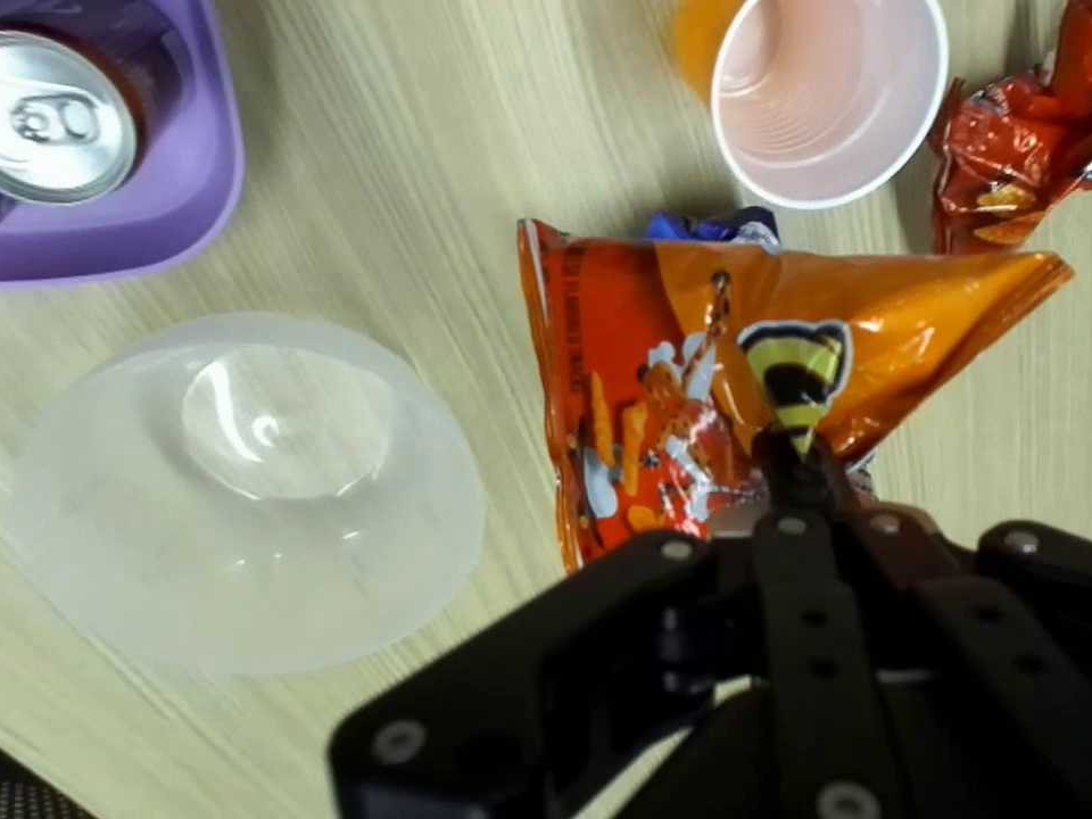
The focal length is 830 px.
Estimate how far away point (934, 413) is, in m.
0.56
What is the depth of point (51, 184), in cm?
27.3
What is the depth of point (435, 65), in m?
0.38
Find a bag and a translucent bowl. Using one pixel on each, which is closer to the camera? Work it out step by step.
Bag: pixel (634, 375), depth ≈ 17.6 cm
Translucent bowl: pixel (258, 593), depth ≈ 44.7 cm
Compare the depths: 17.6 < 44.7
Closer to the camera: bag
